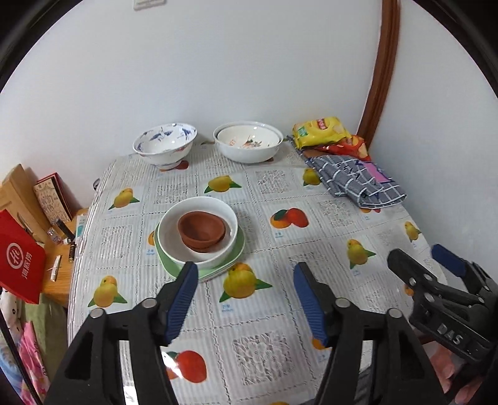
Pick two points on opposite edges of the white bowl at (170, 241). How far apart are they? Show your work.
True size ~ 12.0 cm
Edges: (158, 226), (236, 237)
Size in pixels = sqrt((236 - 158)**2 + (237 - 226)**2) = 79 px
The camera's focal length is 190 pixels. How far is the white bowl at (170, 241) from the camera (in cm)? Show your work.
Depth = focal length * true size / size in pixels = 190 * 12.0 / 79 = 28.9 cm
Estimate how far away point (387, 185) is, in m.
0.454
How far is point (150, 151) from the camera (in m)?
0.485
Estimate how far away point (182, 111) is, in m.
0.491
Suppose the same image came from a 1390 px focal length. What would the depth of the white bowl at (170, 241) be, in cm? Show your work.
Depth = focal length * true size / size in pixels = 1390 * 12.0 / 79 = 211.1 cm
